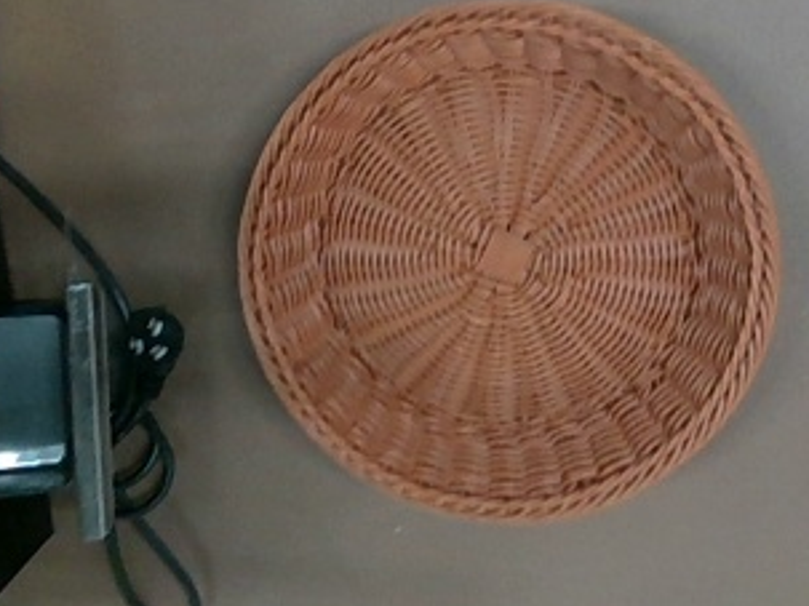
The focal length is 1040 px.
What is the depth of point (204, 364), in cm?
64.8
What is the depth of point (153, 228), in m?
0.630
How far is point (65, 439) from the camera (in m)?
0.603
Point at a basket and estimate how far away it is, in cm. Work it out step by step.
Pixel: (508, 230)
Endpoints: (241, 260), (778, 260)
Size in the image = 778 - 241 = 537 px
Physical size ≈ 28.9 cm
Distance = focal length · physical size / size in the image = 1040 · 28.9 / 537 = 56.0 cm
